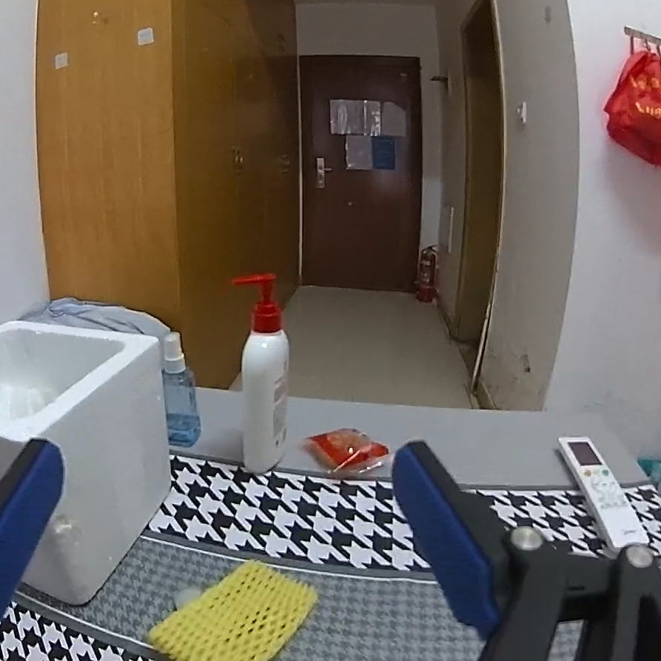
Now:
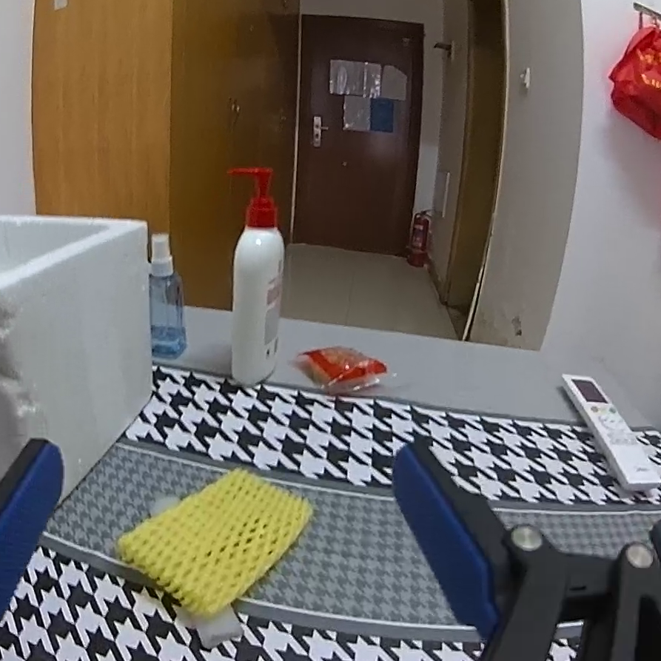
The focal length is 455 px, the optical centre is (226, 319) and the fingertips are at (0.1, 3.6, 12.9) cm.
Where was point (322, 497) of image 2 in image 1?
[326, 581]
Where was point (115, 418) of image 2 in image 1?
[139, 514]
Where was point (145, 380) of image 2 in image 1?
[164, 476]
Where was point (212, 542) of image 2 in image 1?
[230, 630]
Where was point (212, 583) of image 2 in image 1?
out of view
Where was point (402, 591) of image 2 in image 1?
out of view
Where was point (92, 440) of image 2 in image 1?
[119, 536]
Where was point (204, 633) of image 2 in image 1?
out of view
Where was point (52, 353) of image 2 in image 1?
[81, 478]
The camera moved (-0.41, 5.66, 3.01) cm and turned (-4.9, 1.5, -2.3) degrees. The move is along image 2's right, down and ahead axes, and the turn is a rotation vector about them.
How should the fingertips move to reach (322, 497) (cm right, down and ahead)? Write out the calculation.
Match in image 1: (326, 581)
Lens distortion: too large to triangulate
Depth ≈ 29.4 cm
Right of the camera ≈ 6.7 cm
Down from the camera ≈ 12.3 cm
From the fingertips = (right, down, depth) - fingertips = (6.7, 12.3, 29.4) - (0.1, 3.6, 12.9) = (6.6, 8.7, 16.5) cm
Between the fingers? no
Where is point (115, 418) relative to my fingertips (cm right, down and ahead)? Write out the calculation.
Match in image 1: (139, 514)
Lens distortion: too large to triangulate
Depth ≈ 33.8 cm
Right of the camera ≈ -8.5 cm
Down from the camera ≈ 7.6 cm
From the fingertips = (right, down, depth) - fingertips = (-8.5, 7.6, 33.8) - (0.1, 3.6, 12.9) = (-8.6, 4.0, 20.9) cm
Between the fingers? no
